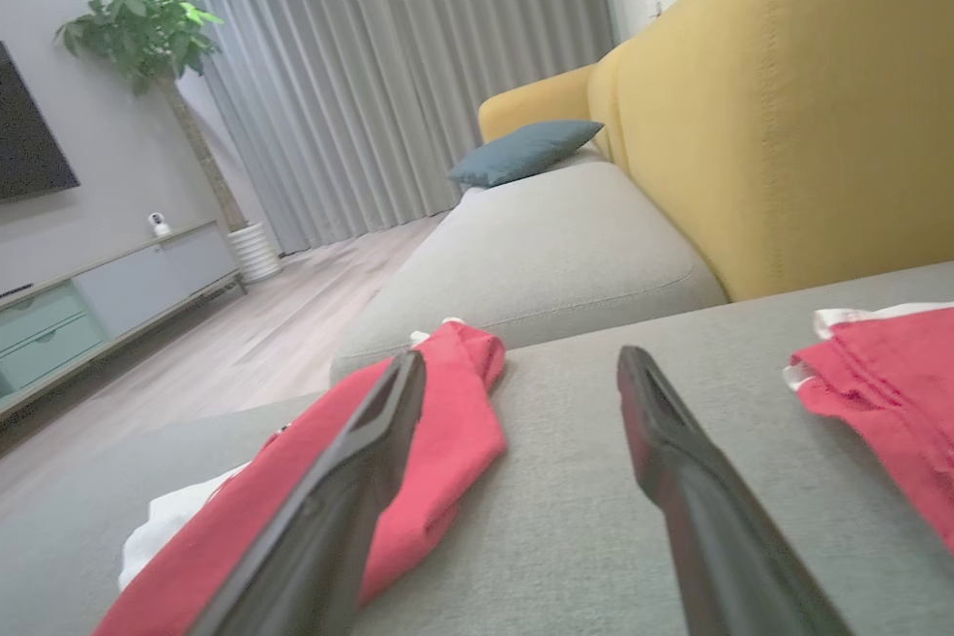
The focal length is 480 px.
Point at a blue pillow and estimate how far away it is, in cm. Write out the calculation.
Pixel: (541, 143)
Endpoints: (460, 182), (593, 121)
Size in pixels = √((593 - 460)² + (182 - 121)²) = 146 px
True size ≈ 52.8 cm
Distance from the camera = focal length × true size / size in pixels = 480 × 52.8 / 146 = 173.6 cm
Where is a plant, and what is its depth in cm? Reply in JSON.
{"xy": [141, 29], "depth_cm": 263.6}
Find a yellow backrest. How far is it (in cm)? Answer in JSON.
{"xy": [838, 131], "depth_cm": 43.6}
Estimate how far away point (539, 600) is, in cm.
19.9
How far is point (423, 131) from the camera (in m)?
3.60
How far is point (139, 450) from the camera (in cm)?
48.9
